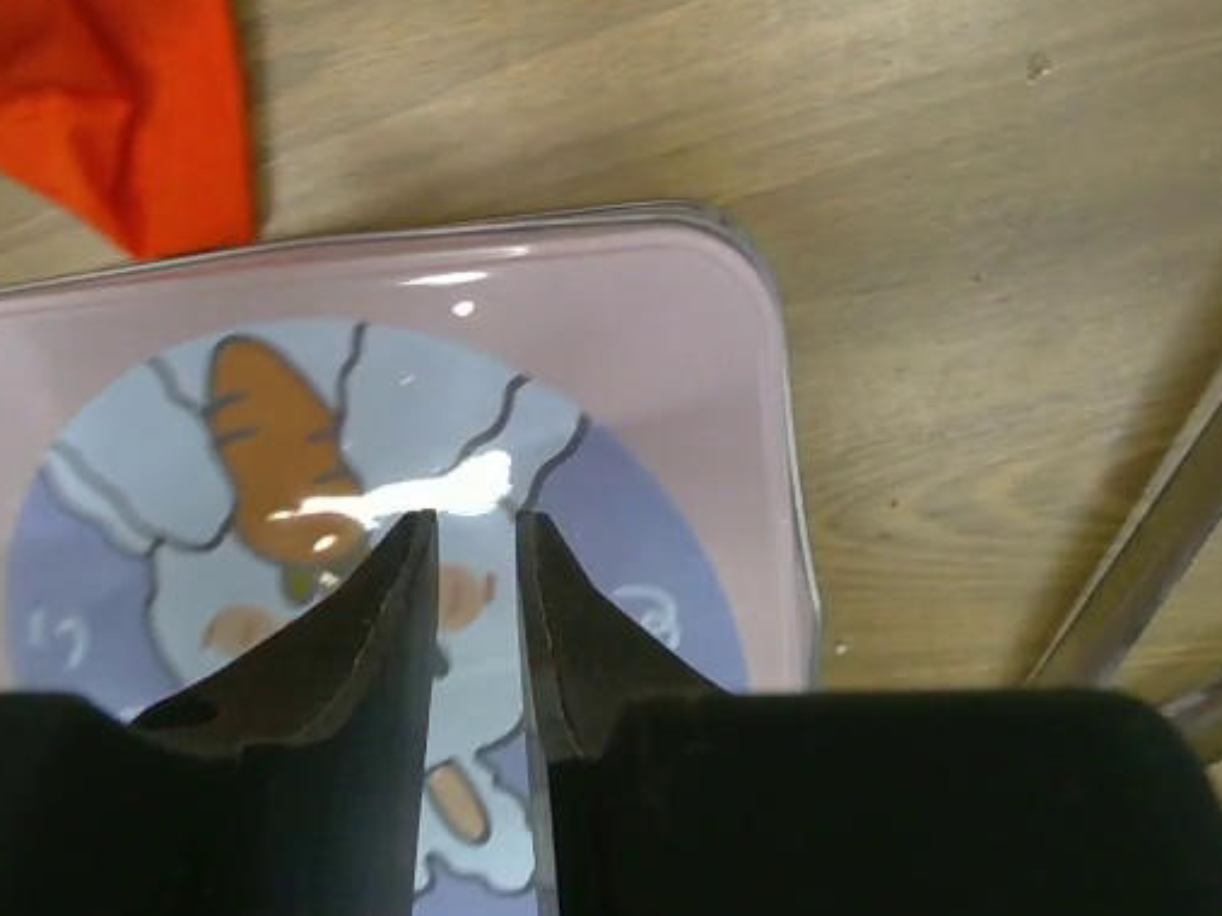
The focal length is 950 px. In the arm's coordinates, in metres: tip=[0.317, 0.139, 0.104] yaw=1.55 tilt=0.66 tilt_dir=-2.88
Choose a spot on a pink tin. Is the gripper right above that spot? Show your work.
Pink tin: pixel (165, 449)
Going straight down, the gripper lands at: (510, 483)
Gap right in the picture ≈ -0.068 m
Gap up in the picture ≈ 0.005 m
Picture right, in the arm's axes = (cos(yaw), sin(yaw)) = (cos(1.55), sin(1.55)) = (0.021, 1.000)
Picture up, in the arm's axes = (-sin(yaw), cos(yaw)) = (-1.000, 0.021)
Move = gap right * picture right + gap up * picture up = -0.068 * (0.021, 1.000) + 0.005 * (-1.000, 0.021) = (-0.006, -0.068) m
Goal = tip + move = (0.317, 0.139) + (-0.006, -0.068) = (0.311, 0.071) m
Distance to move = sqrt((-0.006)^2 + (-0.068)^2) = 0.068 m
Lined up (within 0.02 m)? 0.068 >= 0.02, so no
